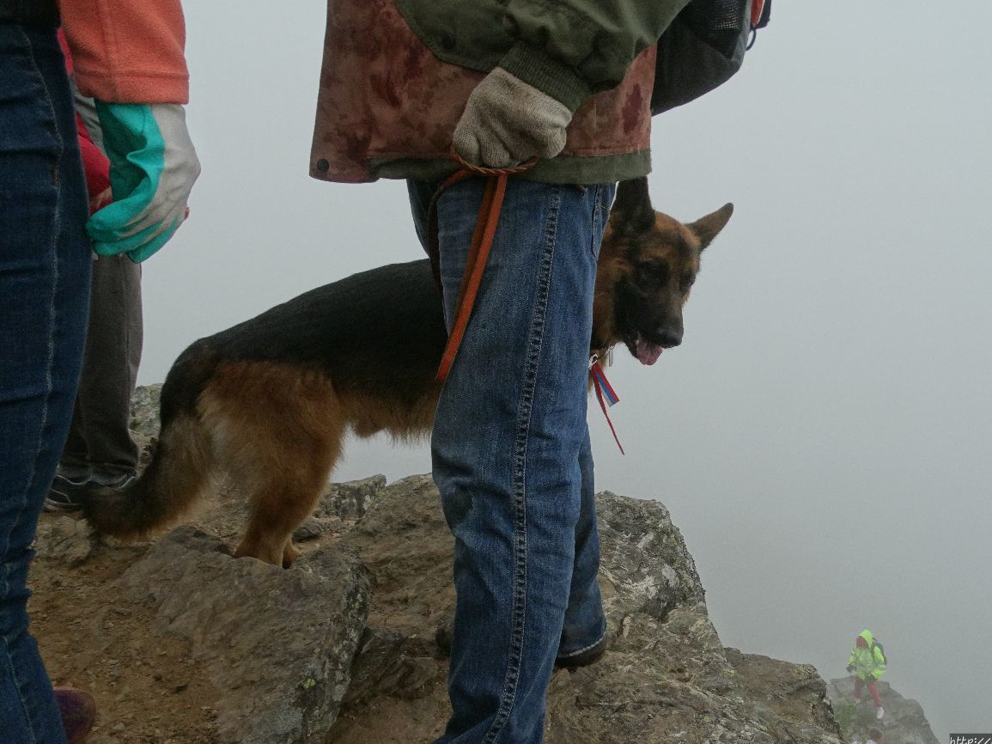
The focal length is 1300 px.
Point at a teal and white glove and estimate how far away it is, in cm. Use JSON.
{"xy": [143, 178], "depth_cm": 106.8}
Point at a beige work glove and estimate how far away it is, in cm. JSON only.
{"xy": [509, 123], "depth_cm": 112.9}
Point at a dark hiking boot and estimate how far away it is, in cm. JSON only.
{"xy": [79, 488], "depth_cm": 199.8}
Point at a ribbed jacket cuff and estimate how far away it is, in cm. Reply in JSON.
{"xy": [546, 75], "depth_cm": 112.7}
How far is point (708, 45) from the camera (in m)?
1.312
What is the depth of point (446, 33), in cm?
118.6
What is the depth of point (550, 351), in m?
1.206
